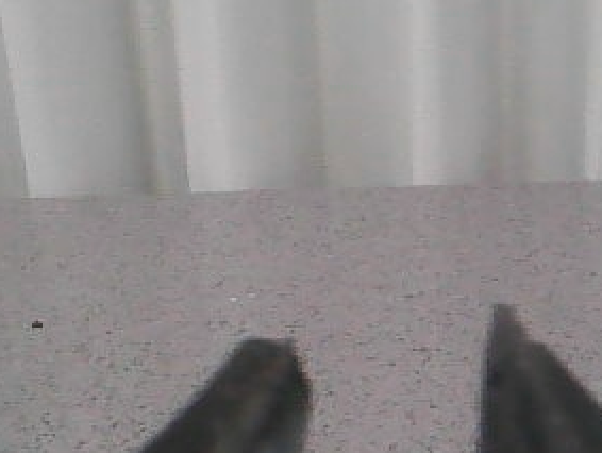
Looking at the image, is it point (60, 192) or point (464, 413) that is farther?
point (60, 192)

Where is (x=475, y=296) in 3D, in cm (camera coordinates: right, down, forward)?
(10.5, 4.2, 62.2)

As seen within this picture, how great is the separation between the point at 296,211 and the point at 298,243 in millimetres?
58

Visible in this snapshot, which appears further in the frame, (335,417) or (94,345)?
(94,345)

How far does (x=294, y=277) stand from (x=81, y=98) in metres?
0.255

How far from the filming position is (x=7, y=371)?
0.593 m

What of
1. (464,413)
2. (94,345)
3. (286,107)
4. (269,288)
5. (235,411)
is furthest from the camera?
(286,107)

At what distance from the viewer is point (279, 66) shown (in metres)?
0.792

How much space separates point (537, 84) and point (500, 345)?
0.688 m

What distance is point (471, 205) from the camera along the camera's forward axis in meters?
0.755

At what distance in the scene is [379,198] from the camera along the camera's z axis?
780 millimetres

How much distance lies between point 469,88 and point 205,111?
0.661 feet

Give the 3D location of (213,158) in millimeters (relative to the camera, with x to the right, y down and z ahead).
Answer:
(-67, -53, 815)

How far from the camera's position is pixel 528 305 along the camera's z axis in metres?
0.604

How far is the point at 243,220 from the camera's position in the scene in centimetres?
76.3

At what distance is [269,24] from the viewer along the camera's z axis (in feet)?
2.547

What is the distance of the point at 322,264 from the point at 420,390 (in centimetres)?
16.8

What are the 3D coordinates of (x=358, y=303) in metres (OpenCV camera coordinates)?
(0.035, 0.046, 0.628)

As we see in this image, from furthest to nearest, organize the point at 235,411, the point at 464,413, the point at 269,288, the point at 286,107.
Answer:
the point at 286,107 → the point at 269,288 → the point at 464,413 → the point at 235,411

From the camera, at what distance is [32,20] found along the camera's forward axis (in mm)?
784

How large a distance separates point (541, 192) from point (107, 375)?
354mm

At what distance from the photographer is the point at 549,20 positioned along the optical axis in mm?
752
